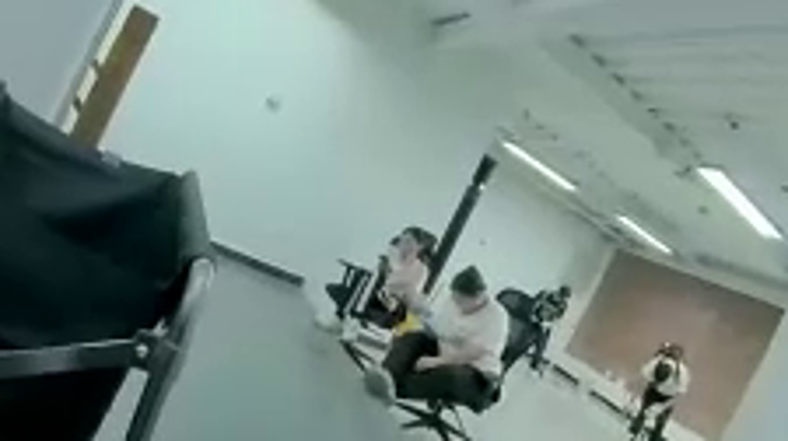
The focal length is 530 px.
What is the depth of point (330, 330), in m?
3.501
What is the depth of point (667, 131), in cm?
395.9
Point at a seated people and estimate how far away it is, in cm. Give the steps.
Position in the image: (450, 358)
Edge pixels: (418, 325), (492, 395)
Size in pixels = sqrt((492 - 418)**2 + (395 - 325)**2) = 102 px
Real size ~ 60.9 cm
Depth = focal length * real size / size in pixels = 530 * 60.9 / 102 = 316.4 cm
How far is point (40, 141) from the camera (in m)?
1.008
